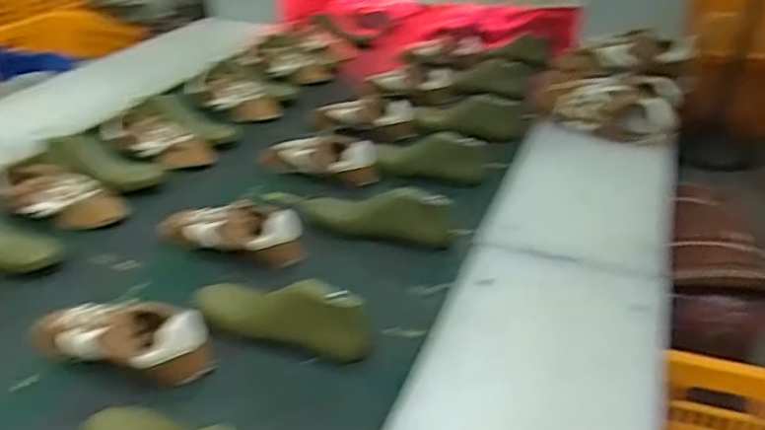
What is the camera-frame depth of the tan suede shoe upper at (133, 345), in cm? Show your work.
Edges: (30, 328), (214, 365)
Real span across the line of sight ≈ 21.7 cm
Span in pixels = √((214 − 30)² + (365 − 328)²) = 188 px
Focal length ≈ 670 px
Depth = focal length × real span ÷ span in pixels = 670 × 21.7 ÷ 188 = 77.3 cm
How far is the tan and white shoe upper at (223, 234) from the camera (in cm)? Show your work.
Edges: (159, 223), (305, 254)
Real span across the line of sight ≈ 21.8 cm
Span in pixels = √((305 − 159)² + (254 − 223)²) = 149 px
Depth = focal length × real span ÷ span in pixels = 670 × 21.8 ÷ 149 = 98.0 cm
